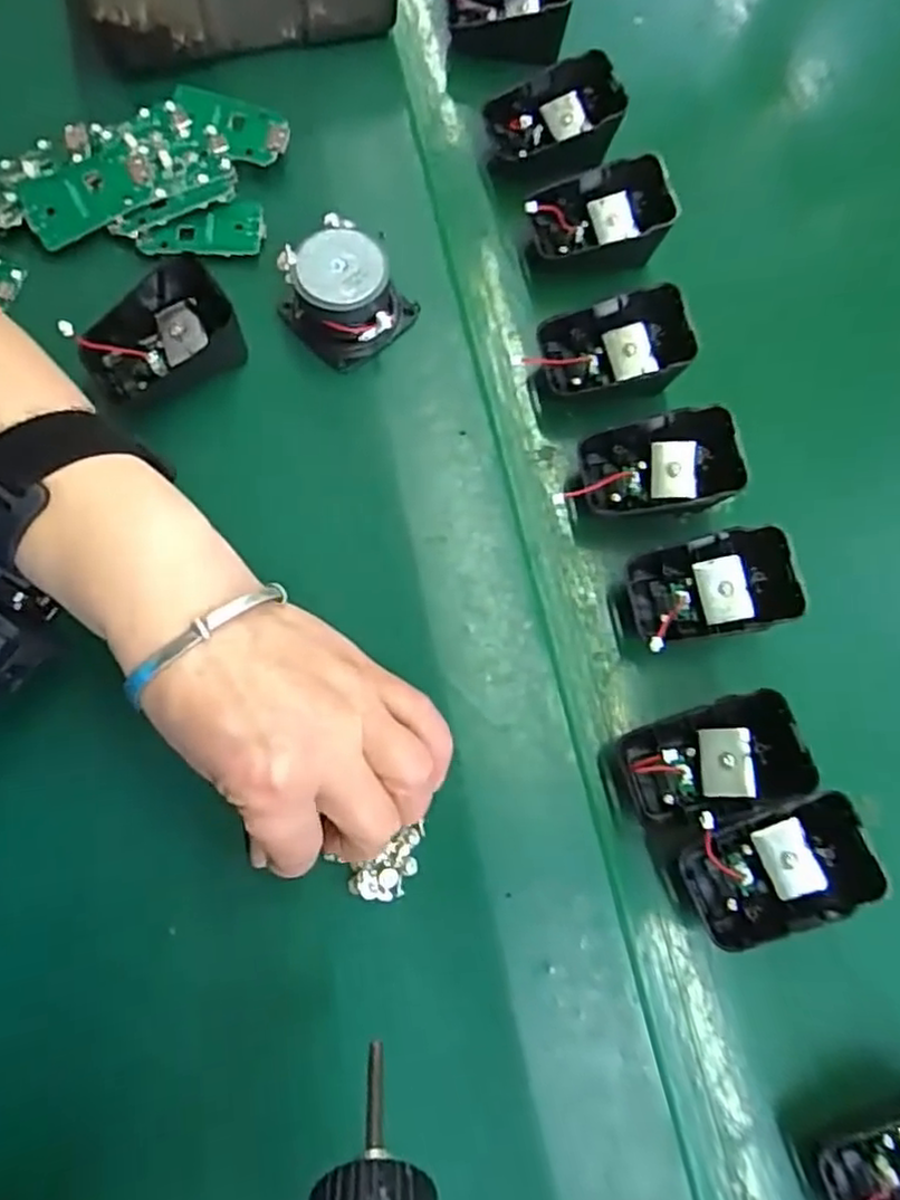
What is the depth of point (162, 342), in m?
0.321
